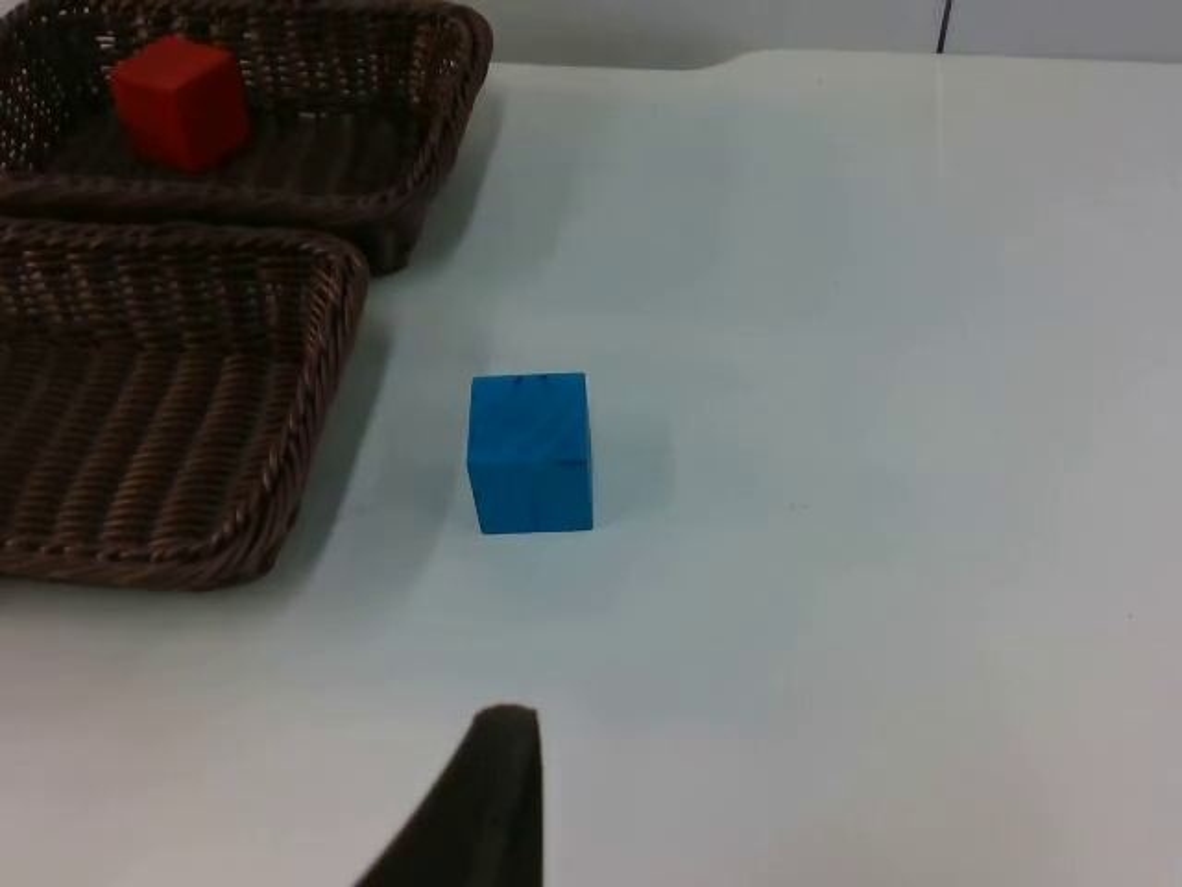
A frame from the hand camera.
Input: Compared with the blue cube at (x=527, y=420), which side edge of the frame is the red cube at (x=178, y=91) closer to, right or left?
Output: Left
Input: Ranking the objects by how close they appear to the image's bottom edge, closest first, does the red cube at (x=178, y=91) rank above the blue cube at (x=527, y=420)?
Output: No
Input: If a level laser beam moves downward across the image from its top, which of the blue cube at (x=527, y=420) or the red cube at (x=178, y=91) does it cross first?
Output: The red cube
Input: Is the red cube at (x=178, y=91)'s pixel column index in the image lower than the blue cube at (x=527, y=420)'s?
Output: Yes
